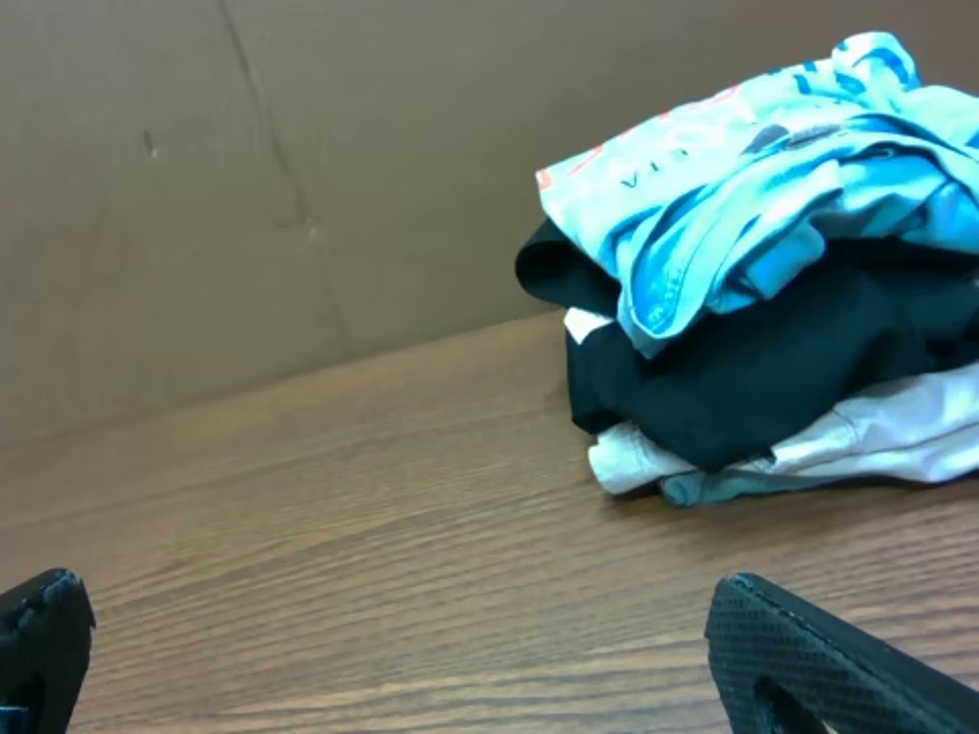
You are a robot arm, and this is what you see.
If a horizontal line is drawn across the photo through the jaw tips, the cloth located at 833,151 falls above it.
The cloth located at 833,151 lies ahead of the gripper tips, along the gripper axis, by 9.5 in.
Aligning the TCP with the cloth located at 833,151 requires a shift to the right.
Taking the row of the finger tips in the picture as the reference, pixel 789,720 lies below it.
